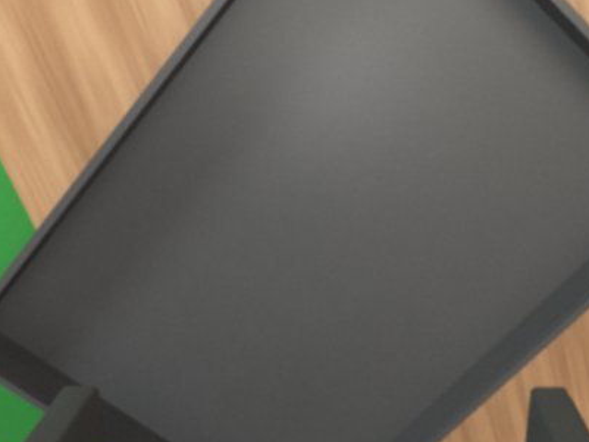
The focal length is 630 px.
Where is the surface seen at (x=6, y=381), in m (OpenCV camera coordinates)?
(-0.110, 0.062, 0.255)

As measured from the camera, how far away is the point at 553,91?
224mm

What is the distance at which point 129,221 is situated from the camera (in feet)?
0.826

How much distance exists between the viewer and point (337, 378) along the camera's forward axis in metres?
0.271

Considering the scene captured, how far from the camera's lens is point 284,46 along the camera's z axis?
225 millimetres

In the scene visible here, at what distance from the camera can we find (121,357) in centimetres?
27.3

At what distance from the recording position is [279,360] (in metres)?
0.270

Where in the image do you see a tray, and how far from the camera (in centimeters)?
(341,213), 24.5 centimeters

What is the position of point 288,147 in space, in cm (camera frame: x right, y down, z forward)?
(-0.2, -2.7, 23.8)

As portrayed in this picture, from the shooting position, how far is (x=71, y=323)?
0.882ft

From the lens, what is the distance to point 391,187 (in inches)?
9.47
